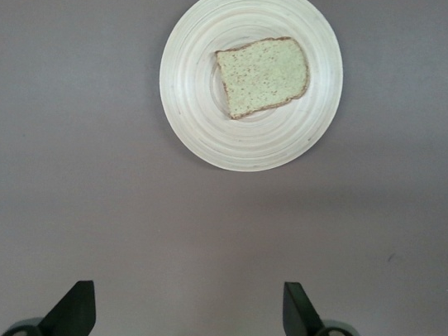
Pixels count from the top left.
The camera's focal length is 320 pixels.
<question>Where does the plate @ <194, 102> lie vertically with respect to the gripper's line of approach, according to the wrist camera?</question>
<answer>Seen from the wrist camera, the plate @ <194, 102> sits off the gripper axis vertically, at 16.3 cm up.</answer>
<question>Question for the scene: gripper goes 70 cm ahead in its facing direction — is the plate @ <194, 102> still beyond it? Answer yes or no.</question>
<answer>no</answer>
